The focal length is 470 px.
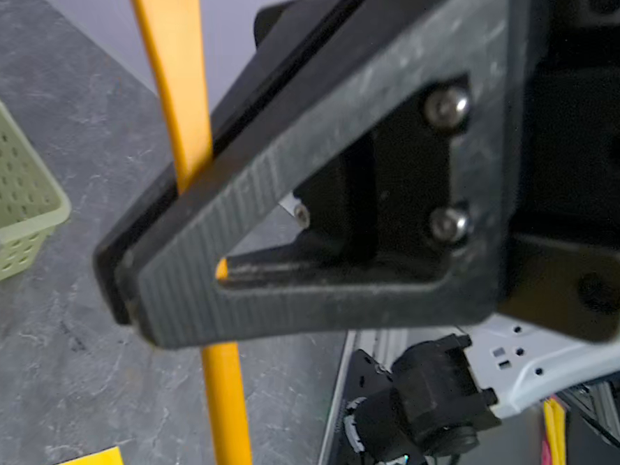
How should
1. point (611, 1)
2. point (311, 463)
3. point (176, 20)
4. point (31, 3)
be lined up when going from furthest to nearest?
1. point (31, 3)
2. point (311, 463)
3. point (611, 1)
4. point (176, 20)

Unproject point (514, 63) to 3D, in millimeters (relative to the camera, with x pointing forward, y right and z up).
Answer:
(94, 33, 26)

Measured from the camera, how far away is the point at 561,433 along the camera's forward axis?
2.462ft

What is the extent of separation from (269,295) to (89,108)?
1.728 feet

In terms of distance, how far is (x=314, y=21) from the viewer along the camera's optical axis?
10.2 cm

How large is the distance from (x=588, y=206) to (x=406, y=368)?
1.175ft

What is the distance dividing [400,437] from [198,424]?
7.47 inches

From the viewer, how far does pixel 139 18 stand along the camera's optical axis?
69mm

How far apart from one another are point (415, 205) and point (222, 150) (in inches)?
1.61

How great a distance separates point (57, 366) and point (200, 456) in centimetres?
13.6

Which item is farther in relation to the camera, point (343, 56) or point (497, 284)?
point (497, 284)

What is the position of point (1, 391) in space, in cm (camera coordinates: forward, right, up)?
(29.1, -22.0, -10.5)

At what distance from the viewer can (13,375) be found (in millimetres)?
302

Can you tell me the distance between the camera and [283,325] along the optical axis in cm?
8.5

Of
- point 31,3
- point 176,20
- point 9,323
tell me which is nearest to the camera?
point 176,20

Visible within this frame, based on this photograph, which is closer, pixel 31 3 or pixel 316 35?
pixel 316 35

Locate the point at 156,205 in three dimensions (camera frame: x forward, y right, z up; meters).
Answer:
(0.079, -0.027, 0.004)

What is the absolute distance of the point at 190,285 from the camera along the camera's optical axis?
7.2cm

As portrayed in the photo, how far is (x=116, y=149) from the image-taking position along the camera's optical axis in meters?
0.513

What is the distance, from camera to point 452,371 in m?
0.422

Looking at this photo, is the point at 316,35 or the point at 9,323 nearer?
the point at 316,35

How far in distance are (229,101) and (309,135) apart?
0.91 inches

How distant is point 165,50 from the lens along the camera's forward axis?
0.071 m
